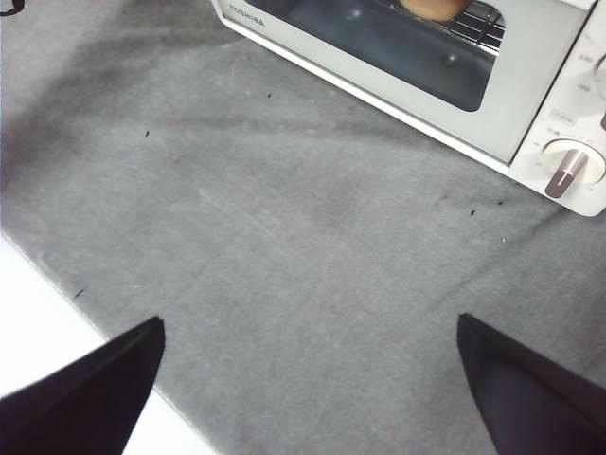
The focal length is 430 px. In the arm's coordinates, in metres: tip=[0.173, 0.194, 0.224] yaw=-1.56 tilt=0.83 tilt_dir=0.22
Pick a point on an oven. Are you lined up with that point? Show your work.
Oven: pixel (530, 66)
Where the gripper would land, going straight down: (370, 387)
Gap right in the image: about 0.102 m
Gap up in the image: about 0.148 m
Image right, in the arm's axes = (cos(yaw), sin(yaw)) = (cos(-1.56), sin(-1.56)) = (0.011, -1.000)
Image up, in the arm's axes = (-sin(yaw), cos(yaw)) = (1.000, 0.011)
Move = gap right * image right + gap up * image up = 0.102 * (0.011, -1.000) + 0.148 * (1.000, 0.011) = (0.149, -0.100) m
Goal = tip + move = (0.173, 0.194) + (0.149, -0.100) = (0.322, 0.094) m
Length of the move = sqrt(0.149^2 + (-0.100)^2) = 0.179 m
Lined up (within 0.02 m)? 0.179 >= 0.02, so no
